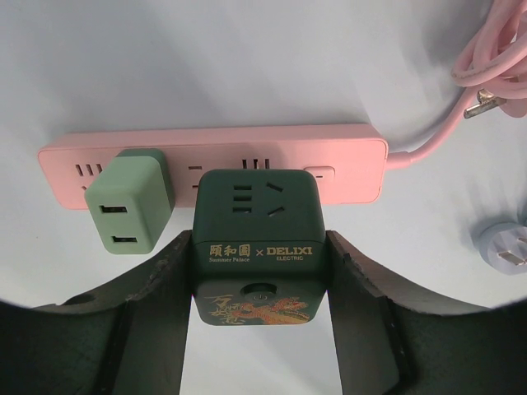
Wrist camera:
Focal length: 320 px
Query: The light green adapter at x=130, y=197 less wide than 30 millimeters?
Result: Nope.
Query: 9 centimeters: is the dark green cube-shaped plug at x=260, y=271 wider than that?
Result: Nope.
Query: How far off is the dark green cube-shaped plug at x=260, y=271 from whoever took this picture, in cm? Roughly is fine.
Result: 12 centimeters.
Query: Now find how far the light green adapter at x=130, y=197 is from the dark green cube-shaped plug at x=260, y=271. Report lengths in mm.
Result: 79 millimeters.
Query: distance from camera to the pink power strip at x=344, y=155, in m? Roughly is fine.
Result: 0.19 meters.
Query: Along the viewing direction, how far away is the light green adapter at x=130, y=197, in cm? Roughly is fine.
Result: 16 centimeters.
